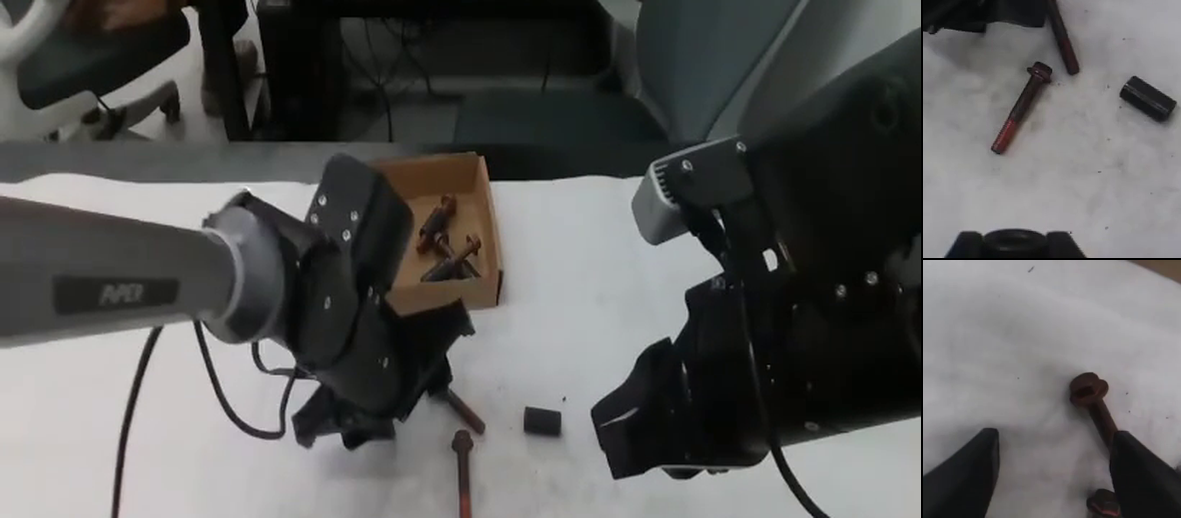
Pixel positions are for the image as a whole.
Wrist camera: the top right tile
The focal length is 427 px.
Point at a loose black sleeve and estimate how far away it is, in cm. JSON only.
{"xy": [1148, 99], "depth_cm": 28.5}
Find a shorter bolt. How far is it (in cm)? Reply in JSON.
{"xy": [1059, 29], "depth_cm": 31.9}
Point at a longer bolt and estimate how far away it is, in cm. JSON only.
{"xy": [1017, 107], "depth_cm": 31.0}
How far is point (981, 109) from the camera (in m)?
0.327
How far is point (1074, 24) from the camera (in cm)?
32.8
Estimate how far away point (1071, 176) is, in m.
0.299
